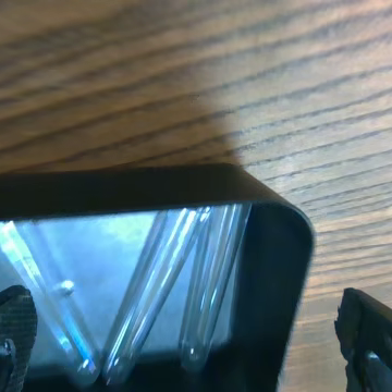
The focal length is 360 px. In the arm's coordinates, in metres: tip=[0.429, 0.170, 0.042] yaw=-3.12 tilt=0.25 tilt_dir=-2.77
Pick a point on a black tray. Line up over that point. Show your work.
Black tray: at (276, 271)
Going straight down, the gripper lands at: (164, 202)
Gap right in the picture ≈ 0.040 m
Gap up in the picture ≈ -0.023 m
Picture right, in the arm's axes = (cos(yaw), sin(yaw)) = (cos(-3.12), sin(-3.12)) = (-1.000, -0.022)
Picture up, in the arm's axes = (-sin(yaw), cos(yaw)) = (0.022, -1.000)
Move = gap right · picture right + gap up · picture up = 0.040 · (-1.000, -0.022) + (-0.023) · (0.022, -1.000) = (-0.041, 0.022) m
Target = tip + move = (0.429, 0.170) + (-0.041, 0.022) = (0.388, 0.192) m
Distance to move = √((-0.041)² + 0.022²) = 0.047 m
Already lined up (within 0.02 m)? 0.047 ≥ 0.02, so no
